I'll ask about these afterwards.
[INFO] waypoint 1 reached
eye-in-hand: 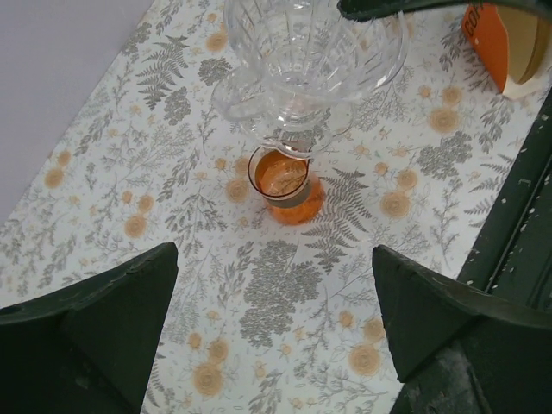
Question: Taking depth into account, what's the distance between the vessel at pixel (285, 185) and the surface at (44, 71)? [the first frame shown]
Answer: 456 millimeters

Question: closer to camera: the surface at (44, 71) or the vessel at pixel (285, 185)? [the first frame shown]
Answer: the vessel at pixel (285, 185)

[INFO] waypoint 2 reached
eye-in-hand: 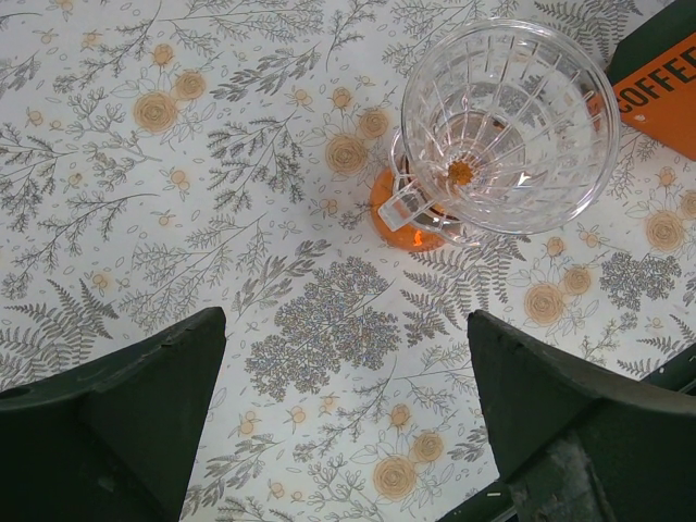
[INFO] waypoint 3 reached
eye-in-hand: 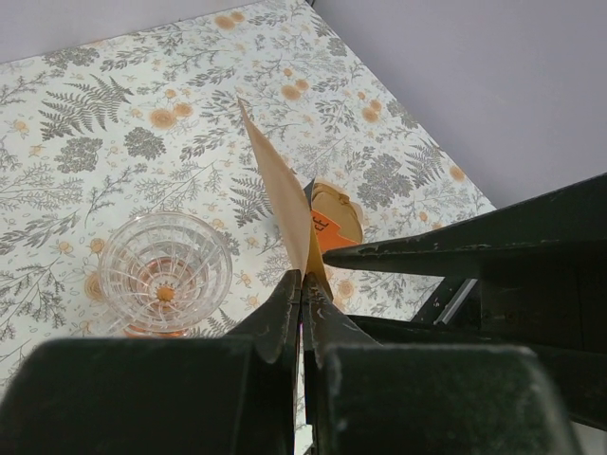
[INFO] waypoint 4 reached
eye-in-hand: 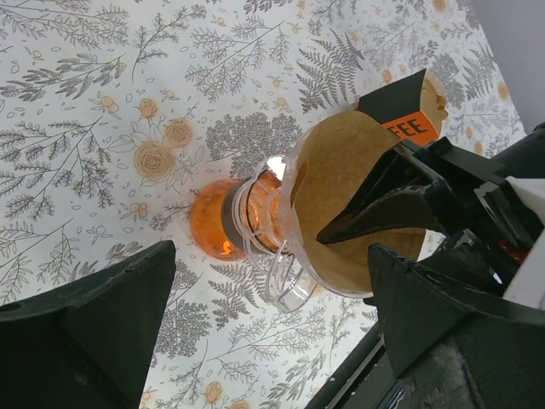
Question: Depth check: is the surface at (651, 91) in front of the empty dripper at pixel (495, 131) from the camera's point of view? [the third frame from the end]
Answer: no

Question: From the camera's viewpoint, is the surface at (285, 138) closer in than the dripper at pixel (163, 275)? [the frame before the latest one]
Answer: no

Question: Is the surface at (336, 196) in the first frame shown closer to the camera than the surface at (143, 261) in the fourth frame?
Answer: no

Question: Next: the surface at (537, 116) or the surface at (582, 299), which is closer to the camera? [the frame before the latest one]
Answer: the surface at (582, 299)

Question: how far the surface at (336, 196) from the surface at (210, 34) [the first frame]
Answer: 389 millimeters

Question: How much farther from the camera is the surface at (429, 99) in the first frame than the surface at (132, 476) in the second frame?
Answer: 418 millimeters

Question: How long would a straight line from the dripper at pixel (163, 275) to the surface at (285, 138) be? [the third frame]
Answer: 401 millimeters

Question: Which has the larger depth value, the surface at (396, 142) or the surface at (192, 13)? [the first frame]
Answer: the surface at (192, 13)

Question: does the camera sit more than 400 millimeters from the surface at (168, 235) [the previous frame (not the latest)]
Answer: no

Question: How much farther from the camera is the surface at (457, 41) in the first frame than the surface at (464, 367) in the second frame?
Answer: 119 millimeters

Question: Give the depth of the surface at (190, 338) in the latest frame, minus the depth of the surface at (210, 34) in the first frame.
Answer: -275 millimeters

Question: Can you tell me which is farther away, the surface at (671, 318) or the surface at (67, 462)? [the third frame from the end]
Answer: the surface at (671, 318)

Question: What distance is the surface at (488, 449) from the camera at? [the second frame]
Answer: 394 millimeters

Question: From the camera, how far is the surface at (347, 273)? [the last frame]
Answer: 203 millimeters

